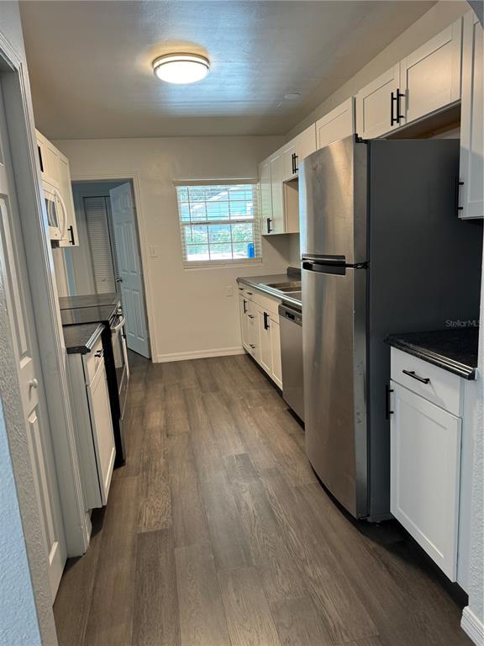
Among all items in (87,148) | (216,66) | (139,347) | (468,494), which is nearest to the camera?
(468,494)

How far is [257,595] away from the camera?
5.33 ft

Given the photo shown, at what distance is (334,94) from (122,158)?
90.4 inches

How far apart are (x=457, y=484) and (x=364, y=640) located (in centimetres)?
61

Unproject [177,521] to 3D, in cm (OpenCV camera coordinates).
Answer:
(-32, 98, 210)

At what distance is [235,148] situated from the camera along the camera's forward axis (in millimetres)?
4734

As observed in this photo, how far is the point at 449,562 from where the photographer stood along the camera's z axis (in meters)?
1.49

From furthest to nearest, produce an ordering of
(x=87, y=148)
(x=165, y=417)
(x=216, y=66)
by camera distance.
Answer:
(x=87, y=148), (x=165, y=417), (x=216, y=66)

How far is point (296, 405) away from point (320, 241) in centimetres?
139

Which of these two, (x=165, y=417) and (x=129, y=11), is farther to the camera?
(x=165, y=417)

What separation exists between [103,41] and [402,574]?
117 inches

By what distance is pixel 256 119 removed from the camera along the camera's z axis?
159 inches

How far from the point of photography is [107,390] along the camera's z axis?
2.48 metres

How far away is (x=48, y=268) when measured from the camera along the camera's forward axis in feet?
5.46

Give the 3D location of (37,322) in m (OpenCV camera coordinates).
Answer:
(-0.80, 0.00, 1.65)

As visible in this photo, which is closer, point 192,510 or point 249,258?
point 192,510

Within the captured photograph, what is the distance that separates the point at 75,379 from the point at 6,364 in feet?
3.84

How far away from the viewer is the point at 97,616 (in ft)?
5.17

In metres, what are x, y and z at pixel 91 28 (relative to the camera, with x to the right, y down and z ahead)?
(-0.77, -1.51, 2.16)

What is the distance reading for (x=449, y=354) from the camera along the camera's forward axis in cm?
148

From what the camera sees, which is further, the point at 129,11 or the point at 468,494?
the point at 129,11

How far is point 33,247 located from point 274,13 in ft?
5.47

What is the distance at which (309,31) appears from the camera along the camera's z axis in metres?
2.33
